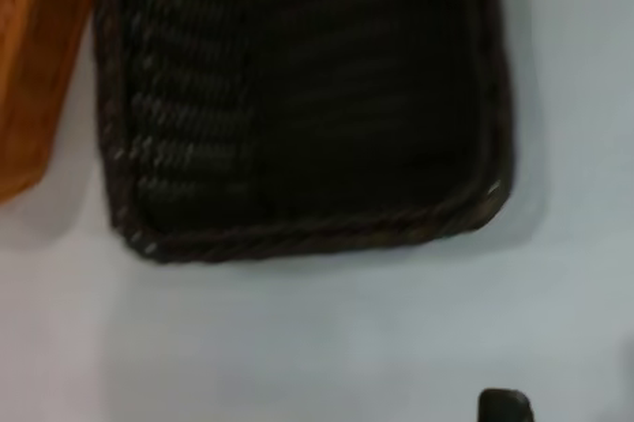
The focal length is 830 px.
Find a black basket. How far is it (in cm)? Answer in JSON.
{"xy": [295, 79], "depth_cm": 49.0}
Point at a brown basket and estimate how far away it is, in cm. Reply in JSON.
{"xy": [27, 40], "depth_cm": 47.0}
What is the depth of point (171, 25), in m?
0.453
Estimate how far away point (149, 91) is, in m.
0.432
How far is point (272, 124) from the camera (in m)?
0.490
